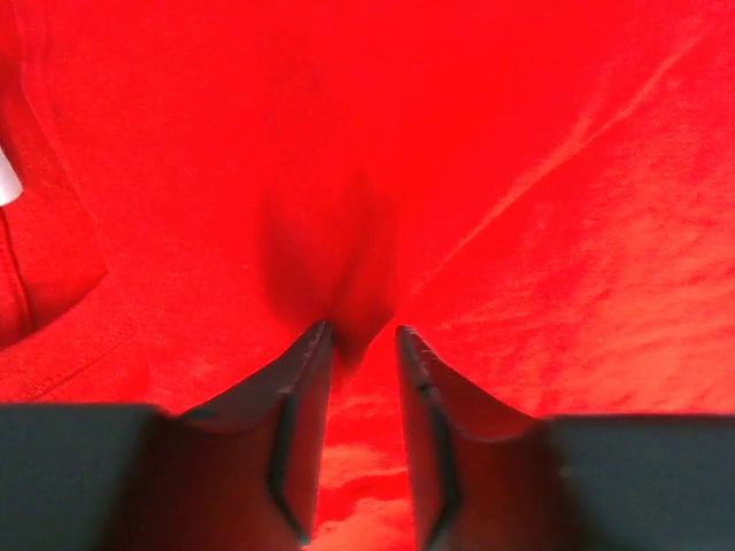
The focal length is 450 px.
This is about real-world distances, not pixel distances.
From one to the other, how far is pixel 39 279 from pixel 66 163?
0.04 m

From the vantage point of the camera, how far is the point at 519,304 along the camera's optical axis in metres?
0.17

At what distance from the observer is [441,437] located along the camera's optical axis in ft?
0.20

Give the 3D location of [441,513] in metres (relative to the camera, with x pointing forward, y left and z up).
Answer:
(0.063, -0.010, -0.033)

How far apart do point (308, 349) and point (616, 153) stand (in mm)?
113

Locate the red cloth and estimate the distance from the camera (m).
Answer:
(517,173), 0.140 m

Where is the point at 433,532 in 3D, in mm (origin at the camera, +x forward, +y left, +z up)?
(73, -11, -42)

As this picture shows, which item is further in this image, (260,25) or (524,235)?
(524,235)

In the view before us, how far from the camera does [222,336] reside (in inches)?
6.30

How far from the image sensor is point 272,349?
0.16m

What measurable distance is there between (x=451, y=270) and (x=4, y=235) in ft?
0.47

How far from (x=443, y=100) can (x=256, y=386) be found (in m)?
0.09

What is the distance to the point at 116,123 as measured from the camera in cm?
12.1

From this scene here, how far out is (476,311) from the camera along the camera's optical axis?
0.542 feet

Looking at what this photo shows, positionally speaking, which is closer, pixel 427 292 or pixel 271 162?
pixel 271 162

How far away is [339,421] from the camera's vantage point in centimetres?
18.3

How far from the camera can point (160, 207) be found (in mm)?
135

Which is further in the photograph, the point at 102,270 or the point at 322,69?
the point at 102,270
